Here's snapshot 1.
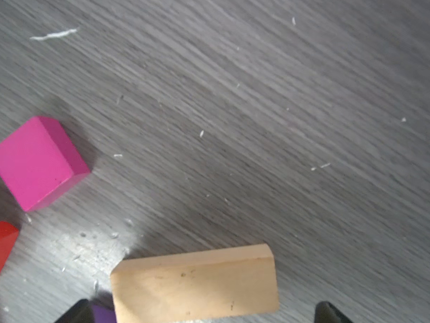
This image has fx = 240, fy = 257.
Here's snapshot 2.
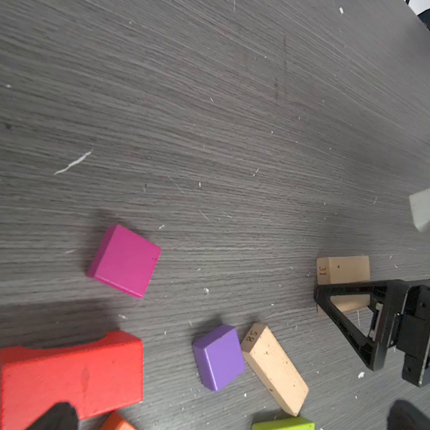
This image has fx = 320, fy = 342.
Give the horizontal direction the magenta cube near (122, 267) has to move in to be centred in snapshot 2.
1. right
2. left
1
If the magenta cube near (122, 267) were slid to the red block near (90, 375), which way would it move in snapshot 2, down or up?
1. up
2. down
2
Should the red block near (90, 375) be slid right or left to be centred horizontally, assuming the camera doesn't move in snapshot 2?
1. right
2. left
1
